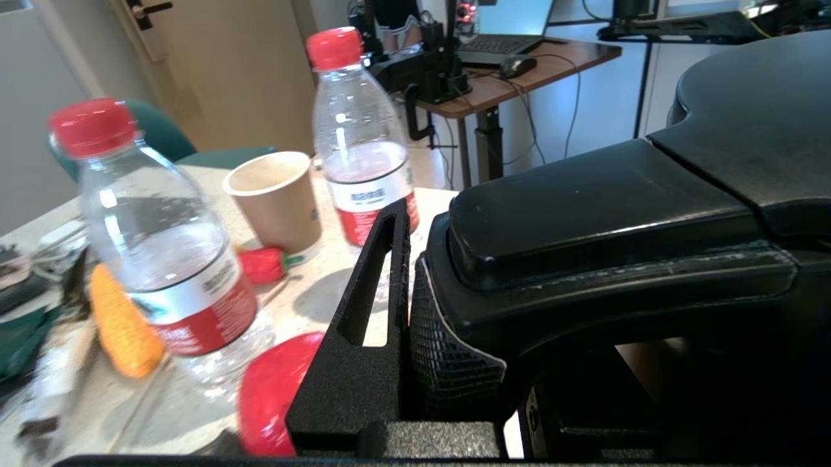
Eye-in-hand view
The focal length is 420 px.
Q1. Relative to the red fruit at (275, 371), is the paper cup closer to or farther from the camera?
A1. farther

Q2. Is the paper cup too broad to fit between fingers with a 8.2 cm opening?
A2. No

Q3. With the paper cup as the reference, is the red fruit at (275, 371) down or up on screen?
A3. down

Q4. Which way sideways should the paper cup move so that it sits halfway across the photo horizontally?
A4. right

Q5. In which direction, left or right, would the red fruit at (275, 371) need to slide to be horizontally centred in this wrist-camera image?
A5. right

